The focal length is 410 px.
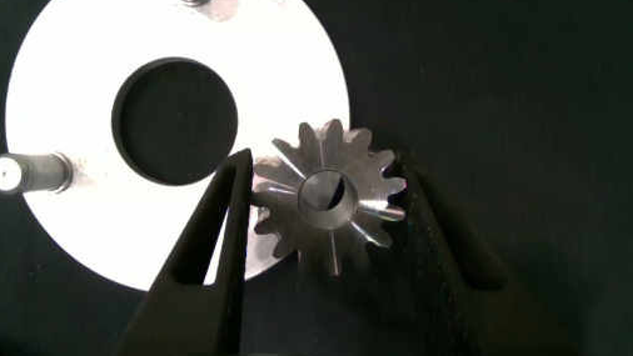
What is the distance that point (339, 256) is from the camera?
0.125 metres

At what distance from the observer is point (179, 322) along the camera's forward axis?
0.223 ft

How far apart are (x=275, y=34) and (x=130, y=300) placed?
0.407 ft

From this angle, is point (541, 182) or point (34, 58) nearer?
point (34, 58)

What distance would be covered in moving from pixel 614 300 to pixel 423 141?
0.341ft

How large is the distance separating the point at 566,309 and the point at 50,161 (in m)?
0.214

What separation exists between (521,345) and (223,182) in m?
0.070

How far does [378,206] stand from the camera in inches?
4.81

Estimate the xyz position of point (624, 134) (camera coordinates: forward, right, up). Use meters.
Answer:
(0.173, 0.125, 0.018)

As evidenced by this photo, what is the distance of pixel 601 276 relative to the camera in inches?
6.91

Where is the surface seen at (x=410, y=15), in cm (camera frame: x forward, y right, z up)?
(16.6, 3.8, 6.6)

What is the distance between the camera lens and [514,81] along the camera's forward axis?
6.69 inches

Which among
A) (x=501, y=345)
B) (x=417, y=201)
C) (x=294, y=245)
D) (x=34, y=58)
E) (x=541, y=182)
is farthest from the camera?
(x=541, y=182)

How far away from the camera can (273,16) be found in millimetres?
157

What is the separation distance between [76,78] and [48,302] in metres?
0.095

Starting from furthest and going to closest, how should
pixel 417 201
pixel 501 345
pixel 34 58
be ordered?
pixel 34 58 → pixel 417 201 → pixel 501 345

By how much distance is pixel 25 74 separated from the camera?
6.00 inches

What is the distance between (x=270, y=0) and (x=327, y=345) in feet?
0.465

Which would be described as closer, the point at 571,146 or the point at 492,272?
the point at 492,272

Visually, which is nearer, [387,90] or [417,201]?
[417,201]

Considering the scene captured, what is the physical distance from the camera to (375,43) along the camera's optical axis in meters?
0.166

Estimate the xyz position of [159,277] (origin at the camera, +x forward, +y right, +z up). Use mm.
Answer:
(75, -30, -19)

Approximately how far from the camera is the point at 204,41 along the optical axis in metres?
0.156
